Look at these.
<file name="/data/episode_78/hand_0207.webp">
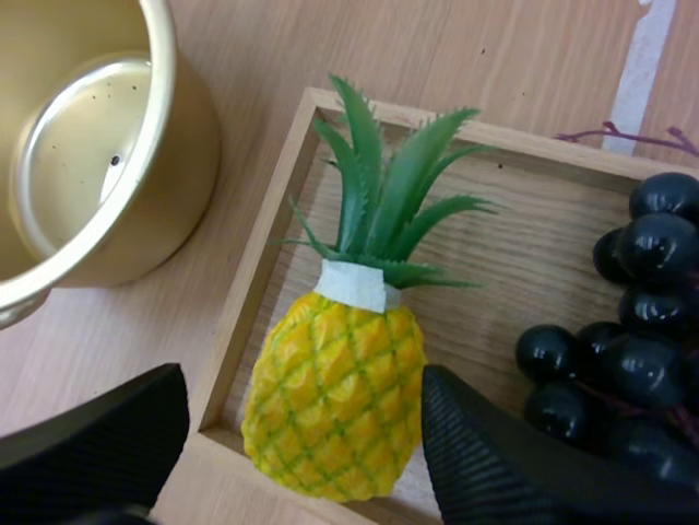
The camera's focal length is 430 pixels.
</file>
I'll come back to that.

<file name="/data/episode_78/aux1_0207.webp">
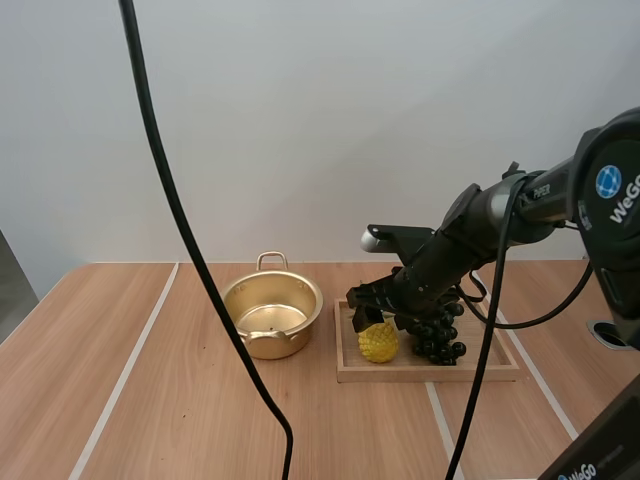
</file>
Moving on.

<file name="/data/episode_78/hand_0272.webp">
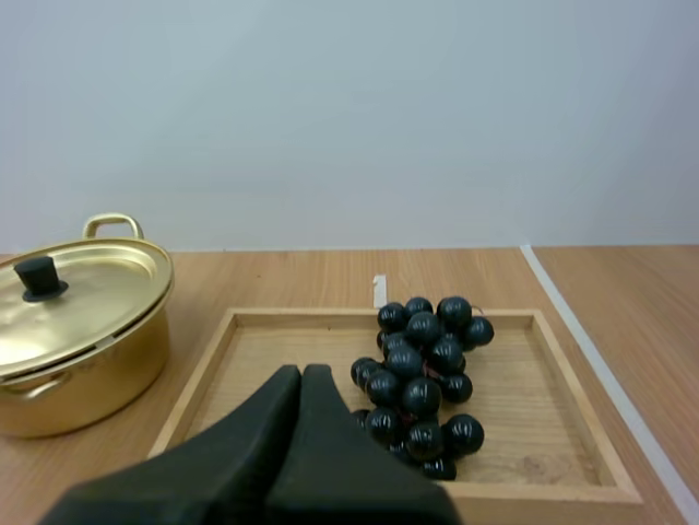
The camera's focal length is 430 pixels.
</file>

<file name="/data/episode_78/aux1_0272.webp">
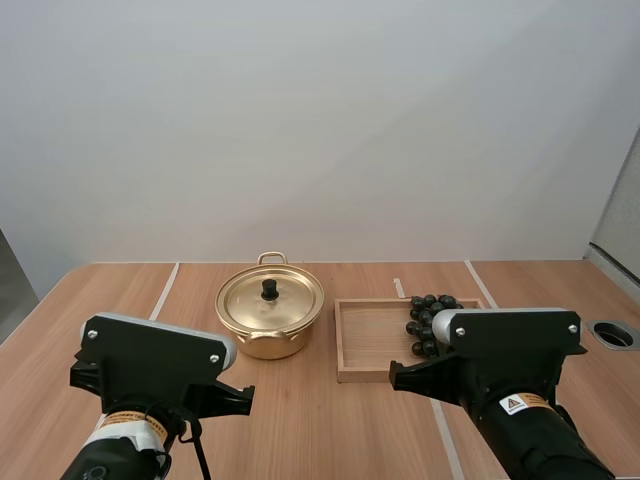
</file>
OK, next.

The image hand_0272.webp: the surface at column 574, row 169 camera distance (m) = 0.436
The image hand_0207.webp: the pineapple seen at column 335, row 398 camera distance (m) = 0.119
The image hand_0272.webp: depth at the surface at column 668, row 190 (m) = 0.442
